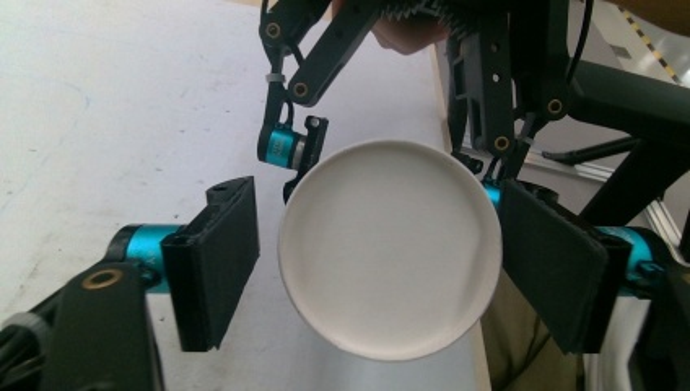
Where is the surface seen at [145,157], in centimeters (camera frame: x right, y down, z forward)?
(-14.9, -2.9, 26.3)

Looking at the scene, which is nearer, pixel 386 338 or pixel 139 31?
pixel 386 338

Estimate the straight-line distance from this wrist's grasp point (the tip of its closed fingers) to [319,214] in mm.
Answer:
31

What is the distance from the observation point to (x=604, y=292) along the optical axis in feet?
0.22

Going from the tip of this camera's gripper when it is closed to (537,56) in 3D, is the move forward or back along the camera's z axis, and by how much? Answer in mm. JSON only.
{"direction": "forward", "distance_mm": 19}

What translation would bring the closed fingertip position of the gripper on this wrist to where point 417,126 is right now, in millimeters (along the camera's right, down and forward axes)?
(59, -73, 222)

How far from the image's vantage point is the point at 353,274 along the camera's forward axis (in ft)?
0.29

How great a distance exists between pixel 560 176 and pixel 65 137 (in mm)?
1286

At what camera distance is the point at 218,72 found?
0.34m

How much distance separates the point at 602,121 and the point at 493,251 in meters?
0.32

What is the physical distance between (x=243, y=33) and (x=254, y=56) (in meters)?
0.04

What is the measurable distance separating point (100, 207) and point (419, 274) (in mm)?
231

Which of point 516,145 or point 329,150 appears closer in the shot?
point 516,145

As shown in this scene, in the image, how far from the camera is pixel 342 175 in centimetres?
8.5

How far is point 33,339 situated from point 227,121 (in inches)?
10.11

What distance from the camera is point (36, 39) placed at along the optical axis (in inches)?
12.71

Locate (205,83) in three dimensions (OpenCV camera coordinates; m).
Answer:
(-0.128, -0.102, 0.323)

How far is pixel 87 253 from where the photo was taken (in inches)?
8.38

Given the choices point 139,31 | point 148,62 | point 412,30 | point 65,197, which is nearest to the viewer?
point 412,30

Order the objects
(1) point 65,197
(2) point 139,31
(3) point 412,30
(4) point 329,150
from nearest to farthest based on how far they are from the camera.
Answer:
(3) point 412,30
(1) point 65,197
(4) point 329,150
(2) point 139,31

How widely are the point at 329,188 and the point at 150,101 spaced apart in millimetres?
279

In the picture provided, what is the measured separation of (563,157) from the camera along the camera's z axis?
118.9cm

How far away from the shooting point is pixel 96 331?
0.178ft

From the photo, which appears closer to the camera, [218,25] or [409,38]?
[409,38]

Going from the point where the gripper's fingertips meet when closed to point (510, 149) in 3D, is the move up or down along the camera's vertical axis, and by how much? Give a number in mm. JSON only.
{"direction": "up", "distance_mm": 25}

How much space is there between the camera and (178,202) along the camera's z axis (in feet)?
0.80

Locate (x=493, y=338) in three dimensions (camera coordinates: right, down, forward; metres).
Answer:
(0.139, 0.134, 0.330)
